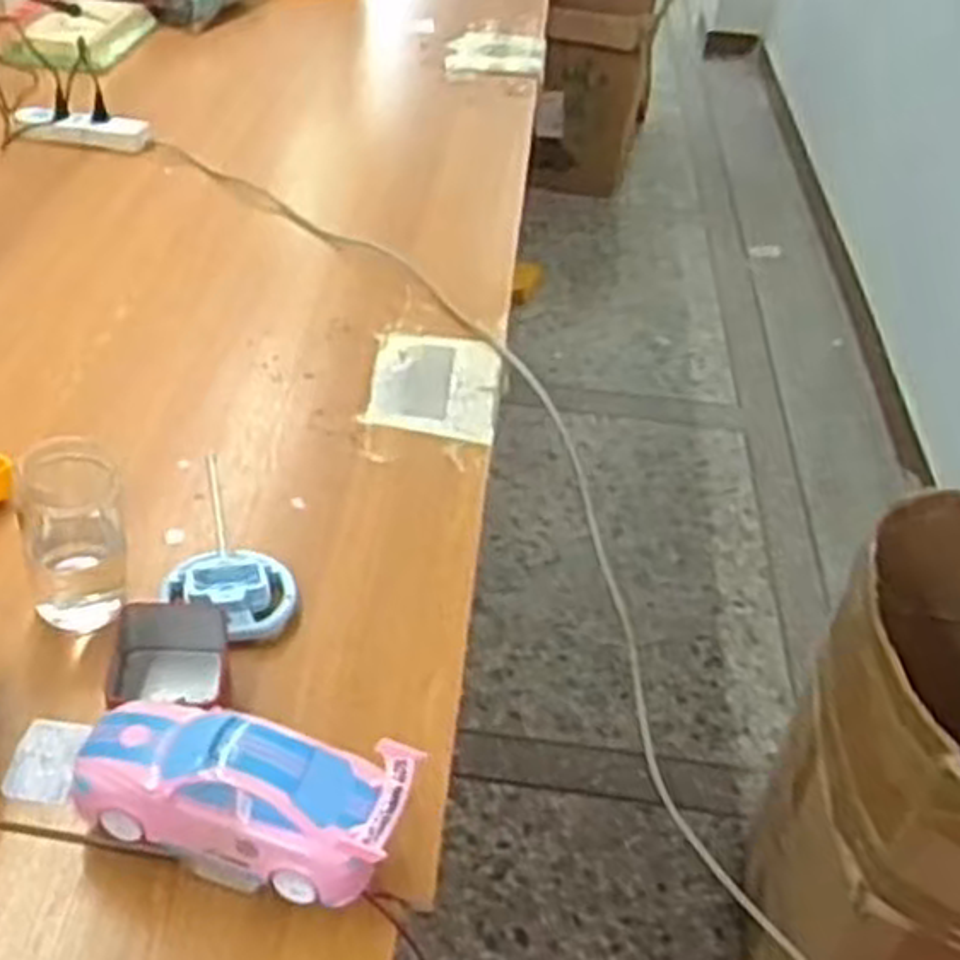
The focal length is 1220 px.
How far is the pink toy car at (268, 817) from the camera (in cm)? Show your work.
Edges: (79, 747), (388, 856)
Actual size: about 19.7 cm
Apparent size = sqrt((388 - 79)^2 + (856 - 747)^2) = 328 px
Depth = focal length * actual size / apparent size = 1220 * 19.7 / 328 = 73.3 cm
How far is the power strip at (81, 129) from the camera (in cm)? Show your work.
Edges: (11, 120), (151, 139)
Actual size: about 18.9 cm
Apparent size = sqrt((151 - 11)^2 + (139 - 120)^2) = 141 px
Depth = focal length * actual size / apparent size = 1220 * 18.9 / 141 = 163.5 cm
